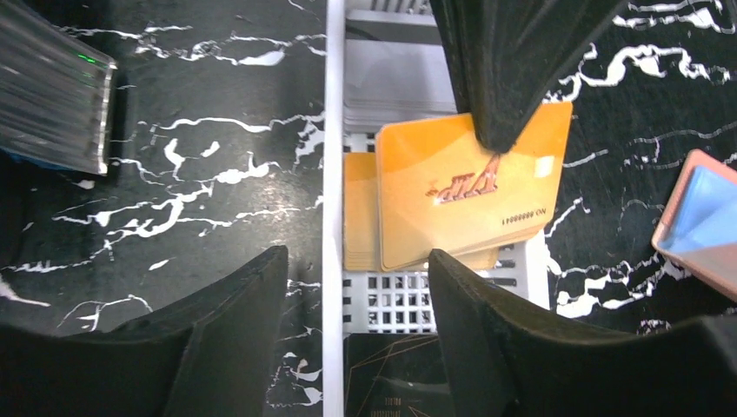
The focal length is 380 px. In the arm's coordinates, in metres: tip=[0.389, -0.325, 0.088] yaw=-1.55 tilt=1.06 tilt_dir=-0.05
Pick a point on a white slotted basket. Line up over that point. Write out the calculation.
White slotted basket: pixel (375, 301)
Where the gripper would land: (345, 262)
Error right in the image ≈ 0.018 m
Error up in the image ≈ -0.021 m
Image right, in the arm's axes = (cos(yaw), sin(yaw)) = (cos(-1.55), sin(-1.55)) = (0.021, -1.000)
Image up, in the arm's axes = (-sin(yaw), cos(yaw)) = (1.000, 0.021)
Move = error right × image right + error up × image up = 0.018 × (0.021, -1.000) + (-0.021) × (1.000, 0.021) = (-0.021, -0.018) m
Goal = tip + move = (0.389, -0.325) + (-0.021, -0.018) = (0.368, -0.343) m
Distance to move = √((-0.021)² + (-0.018)²) = 0.028 m
Lined up before the move (within 0.02 m)? 0.028 ≥ 0.02, so no
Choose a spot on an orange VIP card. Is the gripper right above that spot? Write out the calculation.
Orange VIP card: pixel (467, 197)
Where the gripper would land: (345, 262)
Error right in the image ≈ 0.040 m
Error up in the image ≈ 0.021 m
Image right, in the arm's axes = (cos(yaw), sin(yaw)) = (cos(-1.55), sin(-1.55)) = (0.021, -1.000)
Image up, in the arm's axes = (-sin(yaw), cos(yaw)) = (1.000, 0.021)
Move = error right × image right + error up × image up = 0.040 × (0.021, -1.000) + 0.021 × (1.000, 0.021) = (0.022, -0.040) m
Goal = tip + move = (0.389, -0.325) + (0.022, -0.040) = (0.411, -0.365) m
Distance to move = √(0.022² + (-0.040)²) = 0.046 m
Lined up (within 0.02 m)? 0.046 ≥ 0.02, so no
